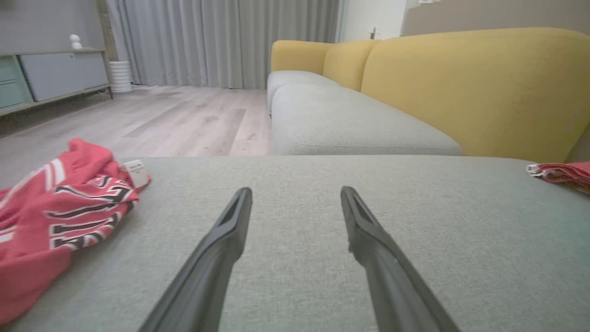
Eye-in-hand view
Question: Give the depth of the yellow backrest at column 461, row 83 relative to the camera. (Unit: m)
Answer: roughly 0.737 m

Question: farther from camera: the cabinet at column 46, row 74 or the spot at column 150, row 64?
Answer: the spot at column 150, row 64

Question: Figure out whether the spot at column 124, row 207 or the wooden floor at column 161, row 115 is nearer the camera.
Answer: the spot at column 124, row 207

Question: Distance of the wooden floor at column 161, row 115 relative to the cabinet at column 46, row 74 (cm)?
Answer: roughly 83.3 cm

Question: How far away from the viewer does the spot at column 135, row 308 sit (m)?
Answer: roughly 0.159 m

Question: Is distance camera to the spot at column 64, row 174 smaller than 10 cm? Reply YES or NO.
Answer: NO

